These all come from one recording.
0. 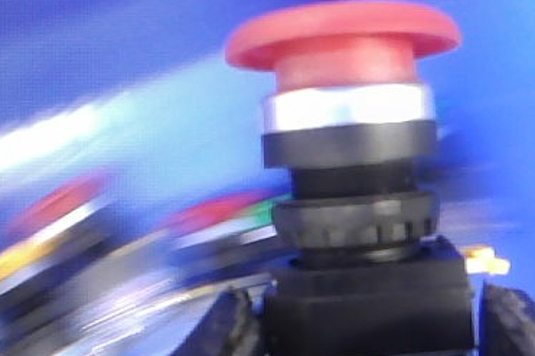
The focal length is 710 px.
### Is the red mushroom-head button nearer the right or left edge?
Right.

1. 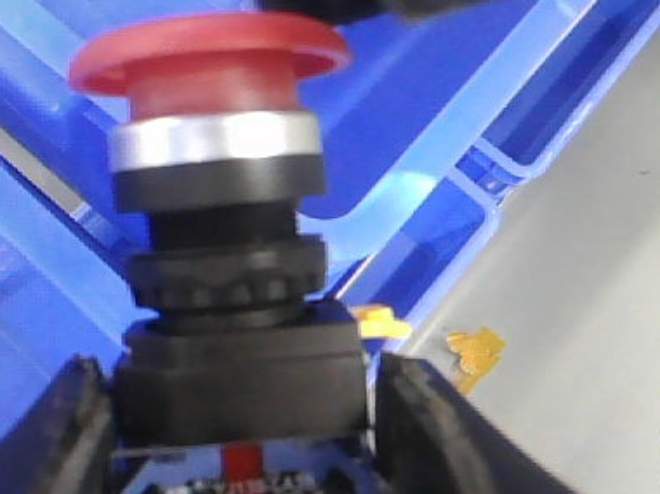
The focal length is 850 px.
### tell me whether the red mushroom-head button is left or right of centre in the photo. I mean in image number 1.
Left.

